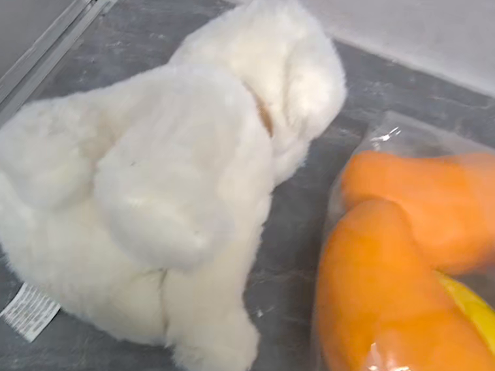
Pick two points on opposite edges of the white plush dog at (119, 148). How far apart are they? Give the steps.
Real span ≈ 13.5 cm
Edge pixels: (16, 113), (271, 200)
Span in the image = √((271 − 16)² + (200 − 113)²) = 269 px
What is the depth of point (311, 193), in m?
0.335
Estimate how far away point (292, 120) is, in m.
0.263
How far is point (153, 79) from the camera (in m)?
0.198
